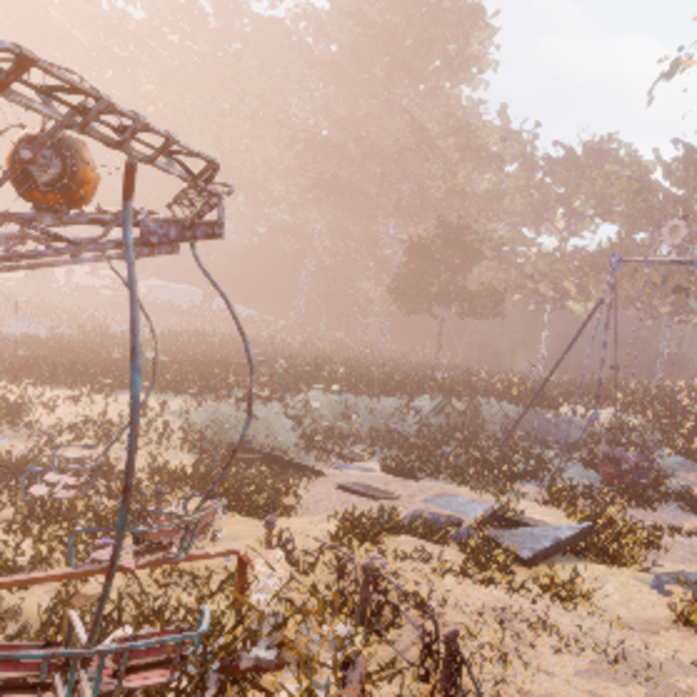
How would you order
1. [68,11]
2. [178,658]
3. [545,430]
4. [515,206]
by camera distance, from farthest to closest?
[515,206], [68,11], [545,430], [178,658]

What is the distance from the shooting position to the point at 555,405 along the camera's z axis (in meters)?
29.9

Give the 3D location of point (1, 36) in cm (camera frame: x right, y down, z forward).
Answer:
(-2089, -1902, 5781)

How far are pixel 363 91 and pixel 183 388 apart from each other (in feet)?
144

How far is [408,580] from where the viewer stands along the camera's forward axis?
9975mm

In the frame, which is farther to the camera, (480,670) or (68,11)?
(68,11)

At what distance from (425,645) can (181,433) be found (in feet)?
40.1

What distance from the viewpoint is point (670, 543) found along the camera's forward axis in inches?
564

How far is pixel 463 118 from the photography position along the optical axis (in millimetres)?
67338

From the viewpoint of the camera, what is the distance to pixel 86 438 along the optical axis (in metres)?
17.4

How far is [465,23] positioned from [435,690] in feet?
193

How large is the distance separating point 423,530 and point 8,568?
19.4ft

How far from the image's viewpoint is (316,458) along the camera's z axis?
63.6 ft

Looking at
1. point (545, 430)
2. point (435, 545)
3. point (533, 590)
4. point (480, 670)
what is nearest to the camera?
point (480, 670)

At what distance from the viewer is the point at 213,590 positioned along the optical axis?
938 cm

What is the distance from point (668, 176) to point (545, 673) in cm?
5362

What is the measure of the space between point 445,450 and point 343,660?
1586 cm

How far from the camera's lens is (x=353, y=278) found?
70.2 meters

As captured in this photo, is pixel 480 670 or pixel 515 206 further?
pixel 515 206

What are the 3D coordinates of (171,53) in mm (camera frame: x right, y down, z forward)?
(-13234, -22973, 70962)

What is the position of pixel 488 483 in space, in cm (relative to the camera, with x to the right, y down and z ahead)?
(323, 309, 1763)

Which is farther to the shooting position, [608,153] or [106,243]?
[608,153]

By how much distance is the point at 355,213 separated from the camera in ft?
205
